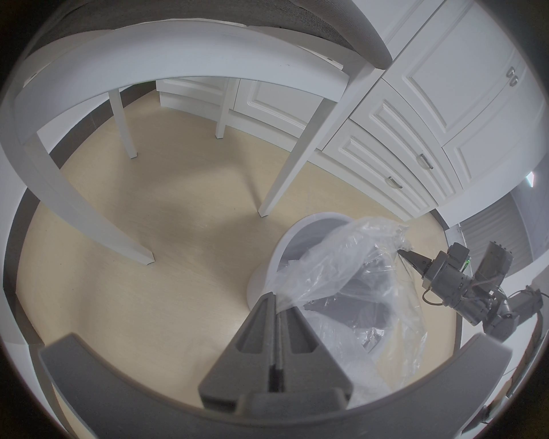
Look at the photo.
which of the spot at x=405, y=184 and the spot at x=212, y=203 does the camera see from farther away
the spot at x=405, y=184

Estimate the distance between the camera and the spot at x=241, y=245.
about 0.386 m

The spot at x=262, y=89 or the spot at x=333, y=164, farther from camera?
the spot at x=333, y=164

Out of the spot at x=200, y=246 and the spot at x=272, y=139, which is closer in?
the spot at x=200, y=246

